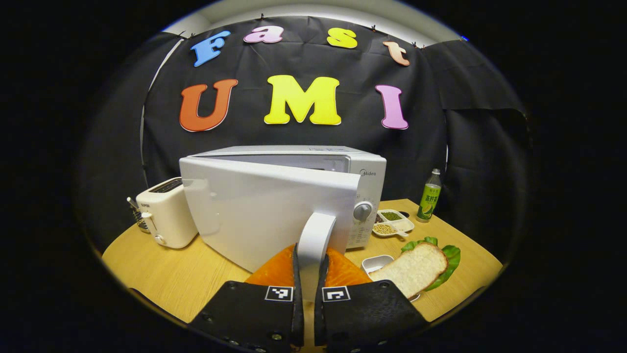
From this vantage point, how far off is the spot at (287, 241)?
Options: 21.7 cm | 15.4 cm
15.4 cm
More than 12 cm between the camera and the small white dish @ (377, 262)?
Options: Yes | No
Yes
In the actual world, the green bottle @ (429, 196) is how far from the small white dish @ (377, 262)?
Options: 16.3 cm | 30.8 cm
30.8 cm
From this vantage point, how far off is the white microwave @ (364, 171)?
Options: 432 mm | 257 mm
257 mm
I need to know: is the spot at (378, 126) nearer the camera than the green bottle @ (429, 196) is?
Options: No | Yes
No
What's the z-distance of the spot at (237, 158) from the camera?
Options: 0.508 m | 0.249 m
0.249 m
